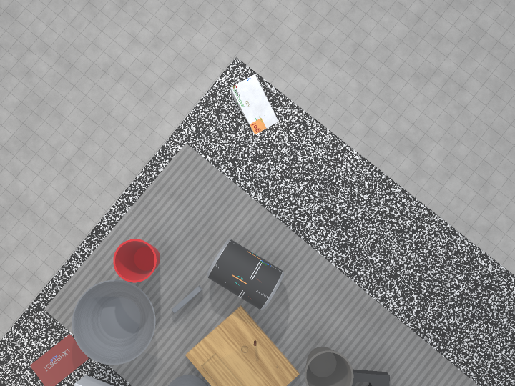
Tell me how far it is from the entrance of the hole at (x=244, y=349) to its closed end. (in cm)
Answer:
Roughly 0.3 cm.
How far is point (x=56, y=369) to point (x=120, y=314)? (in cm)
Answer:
Roughly 14.4 cm.
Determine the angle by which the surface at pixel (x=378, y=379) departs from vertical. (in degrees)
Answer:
Roughly 90°.
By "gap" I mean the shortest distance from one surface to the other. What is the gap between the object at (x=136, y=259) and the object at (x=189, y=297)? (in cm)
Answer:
Roughly 6.9 cm.
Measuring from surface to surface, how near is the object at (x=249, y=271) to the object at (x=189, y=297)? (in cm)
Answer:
Roughly 2.7 cm.
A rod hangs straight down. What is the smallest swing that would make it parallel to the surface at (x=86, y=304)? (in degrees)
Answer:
Roughly 37°.
